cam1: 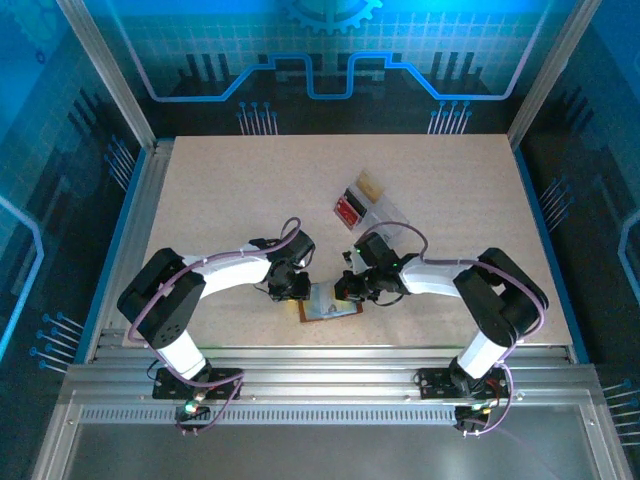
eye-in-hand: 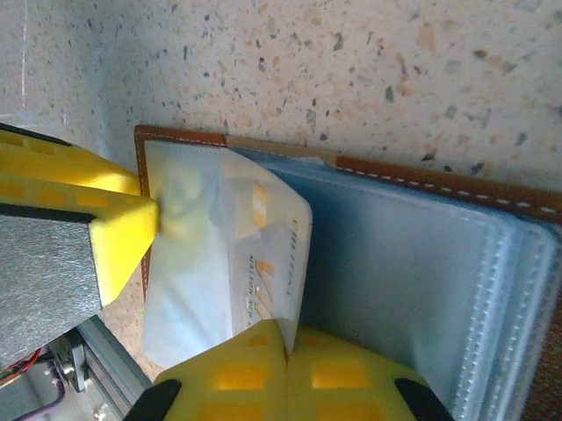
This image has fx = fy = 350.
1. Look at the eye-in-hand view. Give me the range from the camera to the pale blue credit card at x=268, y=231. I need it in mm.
88 mm
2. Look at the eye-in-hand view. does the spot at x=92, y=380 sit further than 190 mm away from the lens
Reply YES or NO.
YES
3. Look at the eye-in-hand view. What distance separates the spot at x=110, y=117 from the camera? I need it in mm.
160 mm
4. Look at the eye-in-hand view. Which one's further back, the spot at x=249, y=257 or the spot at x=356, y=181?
the spot at x=249, y=257
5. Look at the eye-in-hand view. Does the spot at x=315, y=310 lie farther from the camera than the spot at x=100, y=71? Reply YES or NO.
NO
